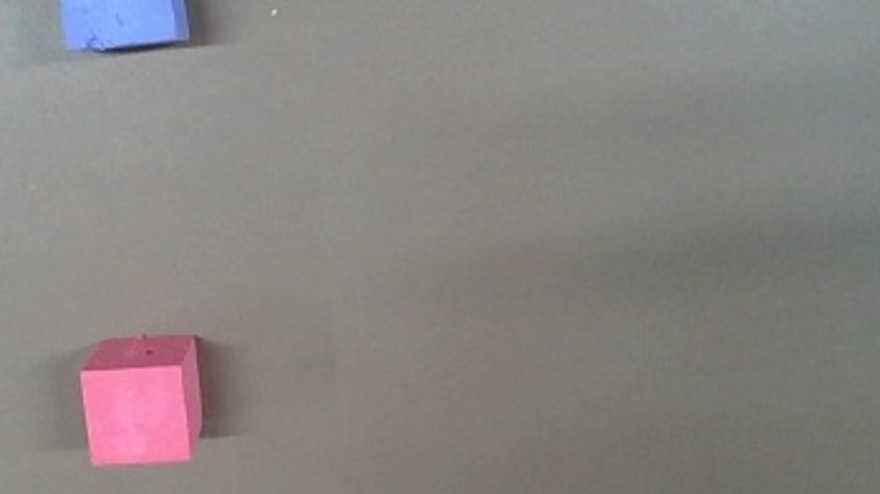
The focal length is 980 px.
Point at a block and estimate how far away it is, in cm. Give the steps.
Position in the image: (142, 381)
Edges: (138, 339), (144, 462)
Size in pixels = √((144 - 138)² + (462 - 339)²) = 123 px
Actual size ≈ 7.5 cm
Depth = focal length × actual size / size in pixels = 980 × 7.5 / 123 = 59.8 cm
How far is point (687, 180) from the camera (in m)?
0.599
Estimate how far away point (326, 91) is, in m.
0.593
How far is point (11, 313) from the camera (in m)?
0.623
